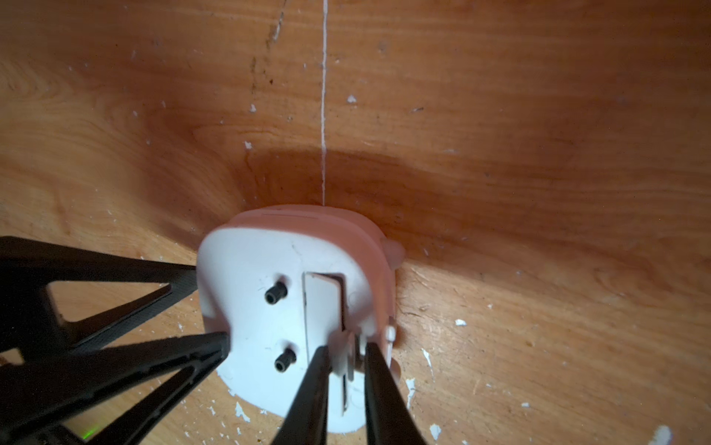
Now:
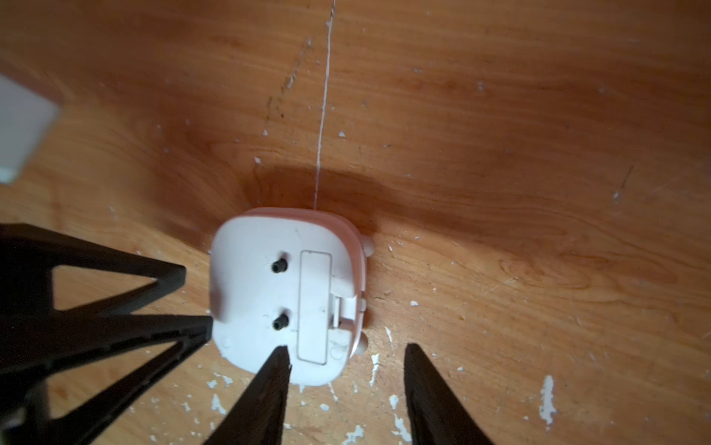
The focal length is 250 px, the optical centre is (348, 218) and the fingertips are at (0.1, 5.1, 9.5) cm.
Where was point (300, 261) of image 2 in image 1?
[303, 286]
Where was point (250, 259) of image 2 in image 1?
[242, 281]
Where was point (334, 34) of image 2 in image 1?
out of view
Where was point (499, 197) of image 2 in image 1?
[600, 175]
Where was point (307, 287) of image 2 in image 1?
[315, 319]
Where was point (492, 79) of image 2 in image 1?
out of view
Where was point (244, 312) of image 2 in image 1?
[243, 344]
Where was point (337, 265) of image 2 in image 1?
[351, 293]
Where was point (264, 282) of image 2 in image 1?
[261, 309]
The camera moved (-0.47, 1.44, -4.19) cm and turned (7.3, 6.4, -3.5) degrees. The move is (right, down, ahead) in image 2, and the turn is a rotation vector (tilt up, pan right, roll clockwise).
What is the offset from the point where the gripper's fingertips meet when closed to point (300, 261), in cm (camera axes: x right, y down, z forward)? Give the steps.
Same point in image 1: (303, 286)
Lens distortion: small
Corrected for the turn = (303, 286) rotated by (-7.3, -6.4, 3.5) degrees = (265, 320)
Disparity in y = 320 - 261 = 59 px
Pixels from centre = 320 - 218 = 102 px
Depth = (focal length * move down - pixels from centre * move ahead) / disparity = (250 * 1.44 - 102 * (-4.19)) / 59 = (360 - (-427.38)) / 59 = 787.38 / 59 = 13.3 cm
Right of the camera = (x - centre x) * depth / focal length = (300 - 348) * 13.3 / 250 = -2.6 cm
Down from the camera = (y - centre y) * depth / focal length = (261 - 218) * 13.3 / 250 = 2.3 cm
From the fingertips = (right, down, depth) - fingertips = (-2.6, 2.3, 13.3) - (0.1, 5.1, 9.5) = (-2.7, -2.8, 3.8) cm
Would closing now pinch that exact spot? no
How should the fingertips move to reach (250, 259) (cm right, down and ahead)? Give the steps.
Same point in image 1: (242, 281)
Lens distortion: small
Corrected for the turn = (242, 281) rotated by (-7.3, -6.4, 3.5) degrees = (197, 313)
Disparity in y = 313 - 259 = 54 px
Pixels from centre = 313 - 218 = 95 px
Depth = (focal length * move down - pixels from centre * move ahead) / disparity = (250 * 1.44 - 95 * (-4.19)) / 54 = (360 - (-398.05)) / 54 = 758.05 / 54 = 14.0 cm
Right of the camera = (x - centre x) * depth / focal length = (250 - 348) * 14.0 / 250 = -5.5 cm
Down from the camera = (y - centre y) * depth / focal length = (259 - 218) * 14.0 / 250 = 2.3 cm
From the fingertips = (right, down, depth) - fingertips = (-5.5, 2.3, 14.0) - (0.1, 5.1, 9.5) = (-5.6, -2.8, 4.5) cm
Would closing now pinch that exact spot? no
